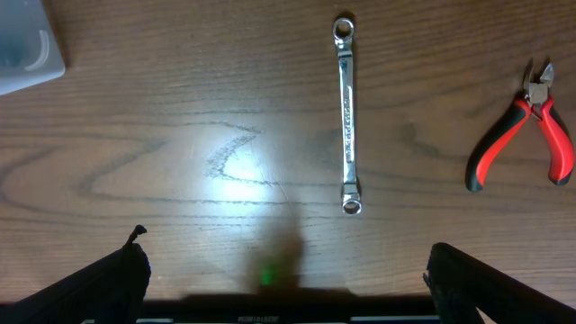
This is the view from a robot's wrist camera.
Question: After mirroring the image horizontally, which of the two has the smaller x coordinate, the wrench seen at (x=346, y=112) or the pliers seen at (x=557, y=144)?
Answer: the pliers

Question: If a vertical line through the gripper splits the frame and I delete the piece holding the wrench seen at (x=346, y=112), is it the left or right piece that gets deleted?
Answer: right

